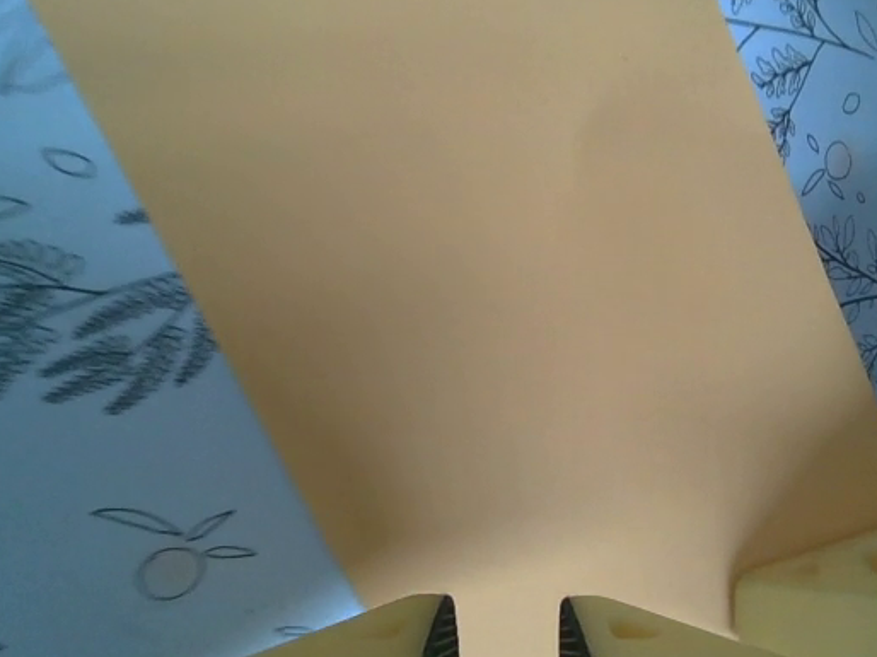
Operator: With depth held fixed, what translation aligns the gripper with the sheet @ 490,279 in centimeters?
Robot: 0.3 centimeters to the left; 3.7 centimeters up.
